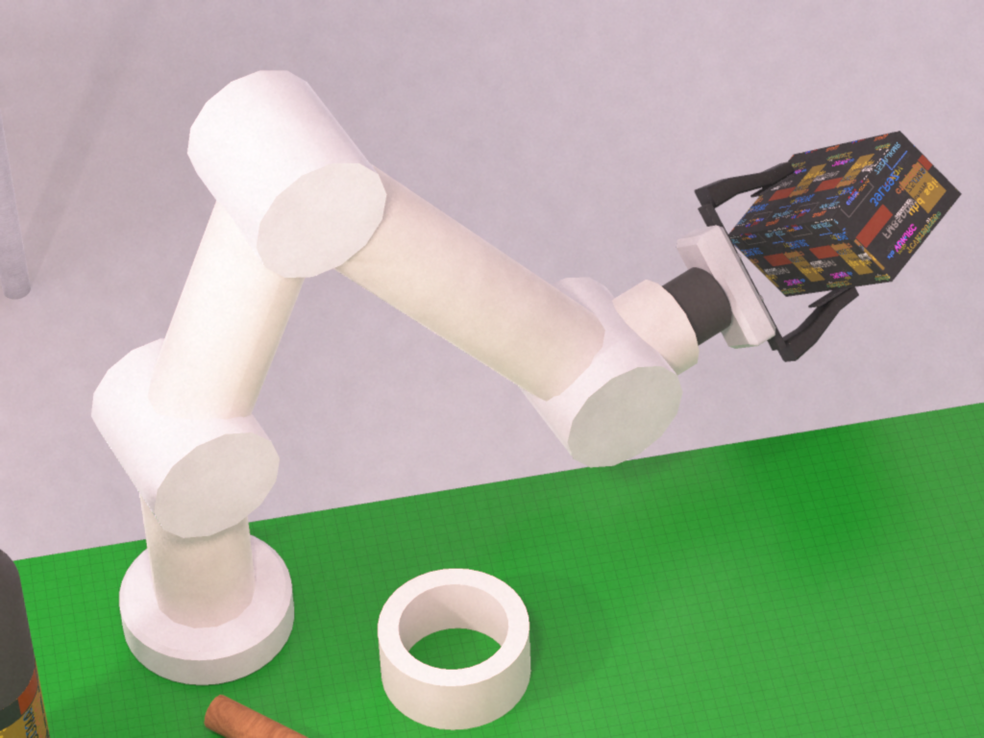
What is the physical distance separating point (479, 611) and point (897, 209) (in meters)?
0.407

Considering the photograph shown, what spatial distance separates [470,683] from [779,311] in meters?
1.213

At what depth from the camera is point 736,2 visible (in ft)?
13.194

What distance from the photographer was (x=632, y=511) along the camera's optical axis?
2.727 metres

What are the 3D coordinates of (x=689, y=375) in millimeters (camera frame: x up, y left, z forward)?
(-6, -191, 3652)

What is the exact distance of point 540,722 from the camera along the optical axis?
2.598 m

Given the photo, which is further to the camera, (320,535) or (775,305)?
(775,305)

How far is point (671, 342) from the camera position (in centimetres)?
263.9

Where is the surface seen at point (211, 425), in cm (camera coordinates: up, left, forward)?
(-3.7, 18.3, 247.3)

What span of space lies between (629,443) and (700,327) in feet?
0.319

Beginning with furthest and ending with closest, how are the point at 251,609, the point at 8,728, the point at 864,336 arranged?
the point at 864,336, the point at 251,609, the point at 8,728

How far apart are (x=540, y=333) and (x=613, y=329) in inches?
3.23

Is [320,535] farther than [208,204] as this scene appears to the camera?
No

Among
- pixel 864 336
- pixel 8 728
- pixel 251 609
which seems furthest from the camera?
pixel 864 336

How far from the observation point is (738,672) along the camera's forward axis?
262.3 centimetres

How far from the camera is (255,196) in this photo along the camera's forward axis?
236.0 centimetres

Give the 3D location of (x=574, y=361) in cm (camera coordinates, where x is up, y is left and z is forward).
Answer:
(0.5, -5.6, 258.8)

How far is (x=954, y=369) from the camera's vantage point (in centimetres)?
364.7

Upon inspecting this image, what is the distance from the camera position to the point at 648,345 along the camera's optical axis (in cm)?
262.7

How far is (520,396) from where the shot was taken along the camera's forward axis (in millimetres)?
3640

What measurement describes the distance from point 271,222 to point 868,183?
1.624 ft

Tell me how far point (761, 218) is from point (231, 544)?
47.6cm
